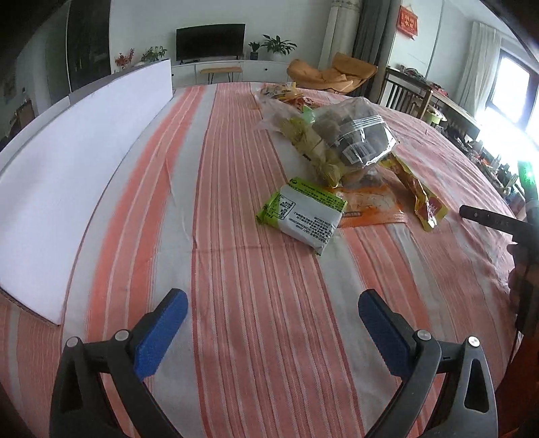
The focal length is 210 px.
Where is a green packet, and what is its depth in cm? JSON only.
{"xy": [306, 212], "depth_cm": 14.8}
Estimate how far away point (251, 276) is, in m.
0.126
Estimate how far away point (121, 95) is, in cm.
15.3
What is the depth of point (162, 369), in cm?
8.2
